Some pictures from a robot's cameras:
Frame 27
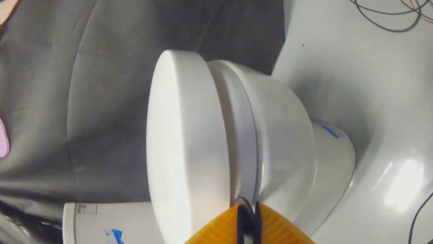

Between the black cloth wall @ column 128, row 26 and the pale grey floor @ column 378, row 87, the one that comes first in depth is the pale grey floor.
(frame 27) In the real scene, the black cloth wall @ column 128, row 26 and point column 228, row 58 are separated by 370 millimetres, point to point.
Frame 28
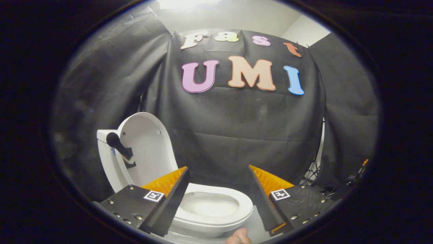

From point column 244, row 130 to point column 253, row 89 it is 346 millimetres.
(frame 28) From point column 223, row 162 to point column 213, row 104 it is 472 millimetres.
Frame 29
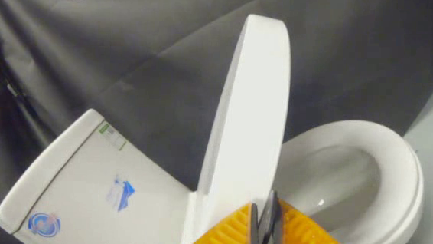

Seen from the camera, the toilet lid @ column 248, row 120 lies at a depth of 141 millimetres.
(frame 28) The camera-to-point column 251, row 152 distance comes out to 714 millimetres.
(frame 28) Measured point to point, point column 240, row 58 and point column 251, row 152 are 834 millimetres apart.
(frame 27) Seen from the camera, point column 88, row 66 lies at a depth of 501 millimetres.
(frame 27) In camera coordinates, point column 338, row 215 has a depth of 436 millimetres.
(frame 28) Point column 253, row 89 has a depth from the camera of 725 millimetres.
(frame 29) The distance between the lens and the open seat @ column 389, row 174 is 301 millimetres.
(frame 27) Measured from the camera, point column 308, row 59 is 632 millimetres away.
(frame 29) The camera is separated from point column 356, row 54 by 608 millimetres.
